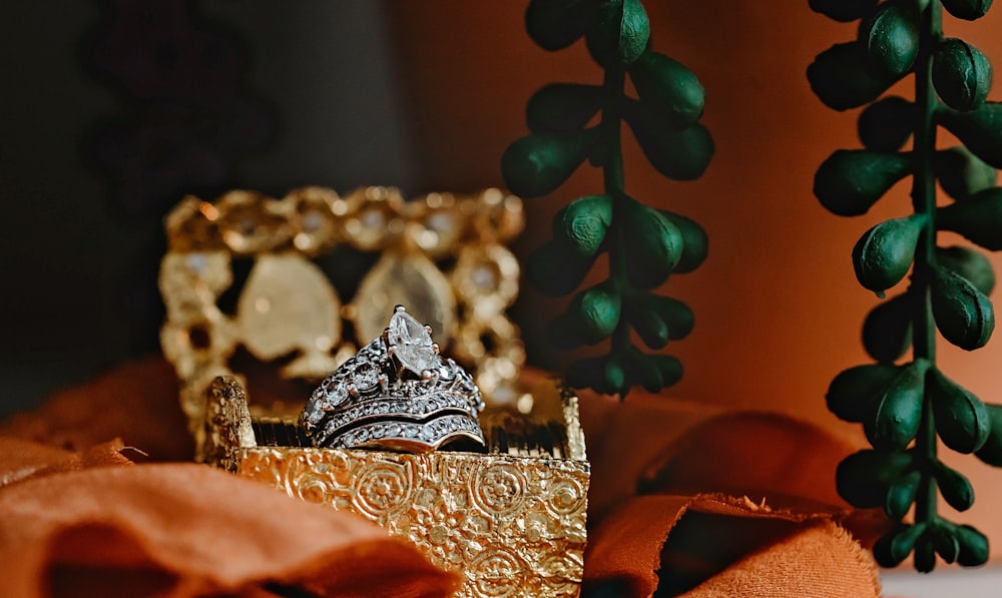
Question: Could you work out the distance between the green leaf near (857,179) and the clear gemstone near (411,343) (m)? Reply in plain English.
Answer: The green leaf near (857,179) and the clear gemstone near (411,343) are 0.056 metres apart.

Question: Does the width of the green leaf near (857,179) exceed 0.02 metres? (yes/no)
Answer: no

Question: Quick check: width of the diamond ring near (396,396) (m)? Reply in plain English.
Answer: To grasp the diamond ring near (396,396), the gripper must open about 0.021 metres.

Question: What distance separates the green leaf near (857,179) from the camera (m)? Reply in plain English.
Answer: Measured from the camera, the green leaf near (857,179) is 0.167 metres away.

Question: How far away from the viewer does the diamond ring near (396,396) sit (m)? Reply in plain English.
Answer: From the look of it, the diamond ring near (396,396) is 0.170 metres from the camera.

